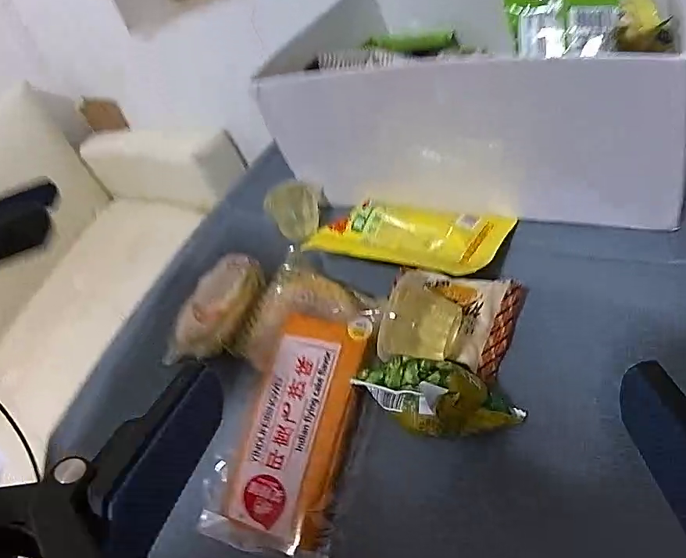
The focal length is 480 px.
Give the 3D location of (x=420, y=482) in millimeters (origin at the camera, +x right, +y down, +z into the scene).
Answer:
(35, 102, 222)

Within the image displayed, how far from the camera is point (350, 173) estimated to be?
346mm

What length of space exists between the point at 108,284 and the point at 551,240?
93.6 cm

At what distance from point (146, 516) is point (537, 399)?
0.654 feet

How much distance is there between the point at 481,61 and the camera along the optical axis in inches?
8.67

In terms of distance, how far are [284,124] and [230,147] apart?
637mm

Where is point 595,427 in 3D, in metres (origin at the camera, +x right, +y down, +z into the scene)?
(0.118, 0.075, 0.201)

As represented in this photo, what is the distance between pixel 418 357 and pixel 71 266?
1137mm

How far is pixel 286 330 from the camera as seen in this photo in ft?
0.910

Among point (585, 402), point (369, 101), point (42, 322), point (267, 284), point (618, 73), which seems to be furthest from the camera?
point (42, 322)

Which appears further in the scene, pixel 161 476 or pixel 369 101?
pixel 369 101

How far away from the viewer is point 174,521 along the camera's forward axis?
0.262 m

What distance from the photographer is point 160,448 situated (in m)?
0.085

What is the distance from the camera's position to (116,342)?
1.286ft

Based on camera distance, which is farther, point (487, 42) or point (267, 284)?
point (487, 42)

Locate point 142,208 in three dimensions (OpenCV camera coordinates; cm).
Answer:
(-50.8, -16.4, 112.6)

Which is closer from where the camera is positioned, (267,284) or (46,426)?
(267,284)

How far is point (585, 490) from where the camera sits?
0.185 m

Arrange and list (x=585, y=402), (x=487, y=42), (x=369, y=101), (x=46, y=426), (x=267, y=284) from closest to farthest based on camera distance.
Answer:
(x=585, y=402), (x=369, y=101), (x=267, y=284), (x=487, y=42), (x=46, y=426)

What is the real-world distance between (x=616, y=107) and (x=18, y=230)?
28.3 cm

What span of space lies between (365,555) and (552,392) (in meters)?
0.125

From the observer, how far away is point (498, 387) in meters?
0.237

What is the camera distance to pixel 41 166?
3.574 feet
